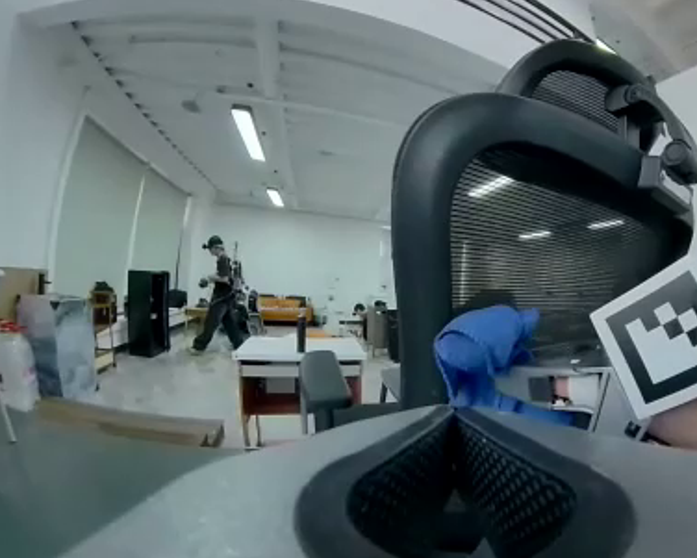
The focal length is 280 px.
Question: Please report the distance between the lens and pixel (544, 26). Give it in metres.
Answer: In camera coordinates, pixel (544, 26) has a depth of 1.656 metres.

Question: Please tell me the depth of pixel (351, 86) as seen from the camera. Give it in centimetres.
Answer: The range from the camera to pixel (351, 86) is 238.3 centimetres.

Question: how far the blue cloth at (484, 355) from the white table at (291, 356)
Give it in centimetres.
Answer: The distance of the blue cloth at (484, 355) from the white table at (291, 356) is about 125.3 centimetres.

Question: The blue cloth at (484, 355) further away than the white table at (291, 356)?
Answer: no

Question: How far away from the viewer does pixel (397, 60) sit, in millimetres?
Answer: Pixel (397, 60) sits 1920 millimetres from the camera.

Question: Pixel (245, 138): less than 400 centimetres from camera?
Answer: yes

